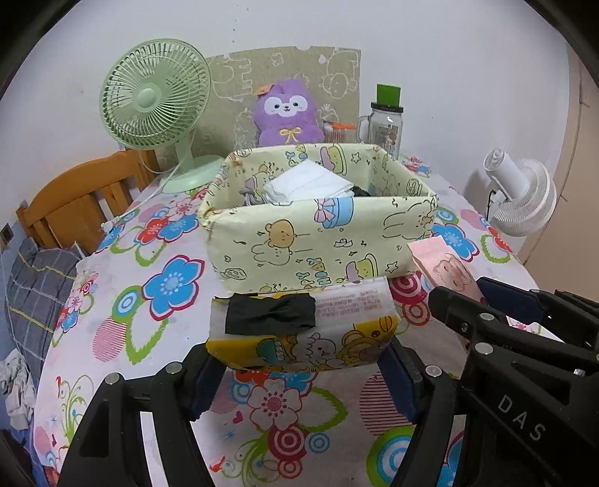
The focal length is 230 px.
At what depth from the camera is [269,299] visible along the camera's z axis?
0.09 metres

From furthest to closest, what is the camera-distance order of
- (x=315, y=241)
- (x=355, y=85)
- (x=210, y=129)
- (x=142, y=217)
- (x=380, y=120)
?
1. (x=210, y=129)
2. (x=355, y=85)
3. (x=380, y=120)
4. (x=142, y=217)
5. (x=315, y=241)

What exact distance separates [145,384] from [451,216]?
416 millimetres

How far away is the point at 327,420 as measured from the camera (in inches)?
5.45

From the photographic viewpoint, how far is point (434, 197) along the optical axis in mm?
164

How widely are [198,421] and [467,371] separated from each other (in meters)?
0.18

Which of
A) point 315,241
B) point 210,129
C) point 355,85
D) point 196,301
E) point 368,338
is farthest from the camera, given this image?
point 210,129

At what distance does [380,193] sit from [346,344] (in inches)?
9.19

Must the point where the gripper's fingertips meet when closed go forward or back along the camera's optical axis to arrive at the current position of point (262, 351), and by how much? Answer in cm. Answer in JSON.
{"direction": "back", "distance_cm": 5.2}

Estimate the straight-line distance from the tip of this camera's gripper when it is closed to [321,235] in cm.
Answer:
6.7

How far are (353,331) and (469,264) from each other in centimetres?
25.8

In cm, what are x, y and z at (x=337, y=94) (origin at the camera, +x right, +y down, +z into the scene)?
(8.7, -41.4, 45.7)

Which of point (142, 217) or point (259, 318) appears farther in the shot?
point (142, 217)

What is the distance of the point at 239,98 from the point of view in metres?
0.44

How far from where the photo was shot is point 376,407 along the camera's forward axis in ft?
0.47

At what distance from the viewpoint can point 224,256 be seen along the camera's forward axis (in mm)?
173

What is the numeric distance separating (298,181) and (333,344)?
196 millimetres

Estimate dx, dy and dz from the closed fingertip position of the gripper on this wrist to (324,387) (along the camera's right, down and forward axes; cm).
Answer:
(1.7, 6.1, 2.7)

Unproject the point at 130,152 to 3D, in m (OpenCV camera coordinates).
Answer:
(-0.459, -0.295, 0.438)

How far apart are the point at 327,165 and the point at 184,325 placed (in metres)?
0.25

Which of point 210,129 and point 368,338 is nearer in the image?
point 368,338

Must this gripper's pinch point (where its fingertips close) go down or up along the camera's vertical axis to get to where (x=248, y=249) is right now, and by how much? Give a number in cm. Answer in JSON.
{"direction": "up", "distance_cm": 4.4}

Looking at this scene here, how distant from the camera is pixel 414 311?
201mm

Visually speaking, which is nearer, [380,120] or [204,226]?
[204,226]

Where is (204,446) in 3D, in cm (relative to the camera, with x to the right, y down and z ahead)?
(-7.3, 13.8, 12.0)

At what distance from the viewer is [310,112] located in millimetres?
414

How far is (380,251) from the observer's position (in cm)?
19.4
